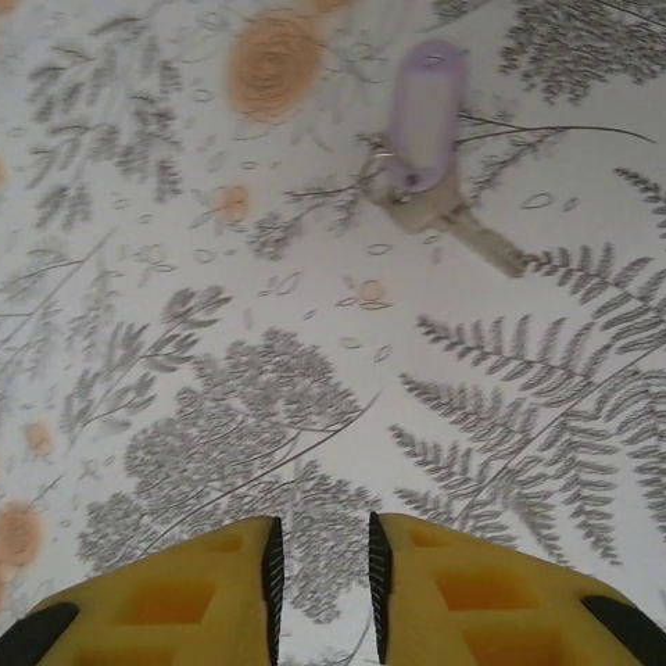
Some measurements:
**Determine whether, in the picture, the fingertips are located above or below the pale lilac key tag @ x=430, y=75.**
Below

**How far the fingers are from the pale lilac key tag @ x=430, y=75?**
About 15.0 cm

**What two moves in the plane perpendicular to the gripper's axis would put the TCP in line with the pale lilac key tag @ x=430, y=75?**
Right: 3.6 cm, up: 7.3 cm

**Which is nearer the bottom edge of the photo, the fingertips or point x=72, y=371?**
The fingertips

